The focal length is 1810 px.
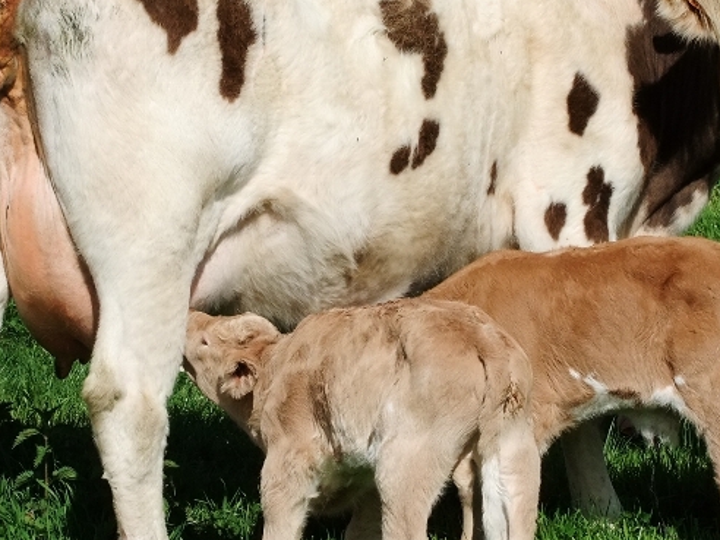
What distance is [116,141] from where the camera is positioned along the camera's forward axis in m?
6.37

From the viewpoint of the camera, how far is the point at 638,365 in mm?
6842

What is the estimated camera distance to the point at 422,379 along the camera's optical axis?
19.6 feet

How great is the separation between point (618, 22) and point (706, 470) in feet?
6.77

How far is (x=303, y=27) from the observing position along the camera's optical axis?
693 centimetres

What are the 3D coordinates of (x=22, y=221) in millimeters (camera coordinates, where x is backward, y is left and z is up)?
(-6570, 1223, 175)

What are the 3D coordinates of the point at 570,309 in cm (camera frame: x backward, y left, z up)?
(-691, -80, -15)

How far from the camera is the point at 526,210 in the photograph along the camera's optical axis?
7.93 metres

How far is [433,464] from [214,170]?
1.41 metres

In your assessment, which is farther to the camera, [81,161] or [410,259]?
[410,259]

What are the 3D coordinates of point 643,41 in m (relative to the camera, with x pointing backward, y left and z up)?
(-8.25, -1.30, 1.05)

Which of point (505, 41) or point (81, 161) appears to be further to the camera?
point (505, 41)

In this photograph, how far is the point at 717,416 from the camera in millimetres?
6760

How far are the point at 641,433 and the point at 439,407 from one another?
2.15m

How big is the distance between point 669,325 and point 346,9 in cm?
177

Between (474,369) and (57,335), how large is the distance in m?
1.73

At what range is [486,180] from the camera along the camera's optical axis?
7.77 metres

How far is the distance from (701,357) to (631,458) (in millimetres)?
1410

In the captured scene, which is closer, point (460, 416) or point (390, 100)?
point (460, 416)

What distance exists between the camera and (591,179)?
8038 mm

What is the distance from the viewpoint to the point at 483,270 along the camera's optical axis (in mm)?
7110
